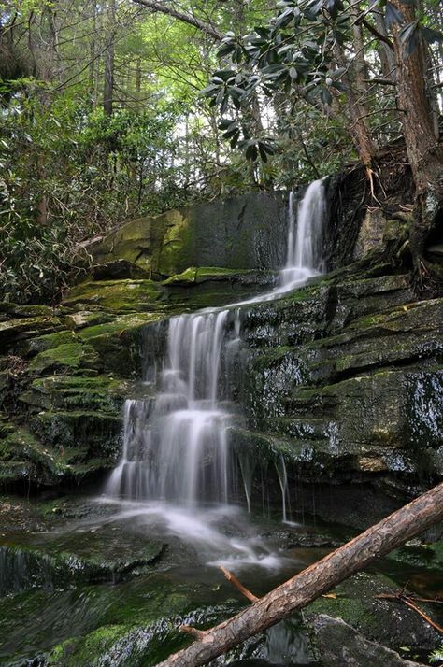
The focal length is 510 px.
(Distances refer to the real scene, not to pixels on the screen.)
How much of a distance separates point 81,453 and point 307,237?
5758 millimetres

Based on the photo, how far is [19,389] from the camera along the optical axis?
7.50 m

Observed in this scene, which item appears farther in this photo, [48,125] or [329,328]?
[48,125]

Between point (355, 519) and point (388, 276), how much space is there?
3.09 m

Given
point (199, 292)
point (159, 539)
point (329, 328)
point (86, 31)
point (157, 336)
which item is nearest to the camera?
point (159, 539)

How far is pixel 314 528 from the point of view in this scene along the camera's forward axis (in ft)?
16.4

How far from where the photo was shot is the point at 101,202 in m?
12.7

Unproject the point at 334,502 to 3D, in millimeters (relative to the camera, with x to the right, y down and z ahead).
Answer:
(1133, 1697, 5090)

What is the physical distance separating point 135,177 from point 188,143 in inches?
66.4

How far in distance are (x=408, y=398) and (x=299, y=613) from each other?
2.33 meters

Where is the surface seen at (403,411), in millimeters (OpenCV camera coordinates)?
(1703, 731, 4738)

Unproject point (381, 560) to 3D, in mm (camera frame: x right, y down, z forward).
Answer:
(1322, 1869, 4172)

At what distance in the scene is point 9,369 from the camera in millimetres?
7754

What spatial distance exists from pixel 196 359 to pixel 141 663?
4.68 m

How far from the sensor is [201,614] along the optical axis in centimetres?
329

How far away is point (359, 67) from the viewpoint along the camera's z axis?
996 cm

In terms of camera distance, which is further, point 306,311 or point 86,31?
point 86,31

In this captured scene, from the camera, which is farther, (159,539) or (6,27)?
(6,27)

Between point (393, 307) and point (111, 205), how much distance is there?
8903mm

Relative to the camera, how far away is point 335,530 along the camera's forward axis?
4.88m

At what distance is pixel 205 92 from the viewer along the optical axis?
446 cm

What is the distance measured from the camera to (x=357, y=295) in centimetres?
652

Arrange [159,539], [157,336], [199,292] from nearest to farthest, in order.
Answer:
1. [159,539]
2. [157,336]
3. [199,292]
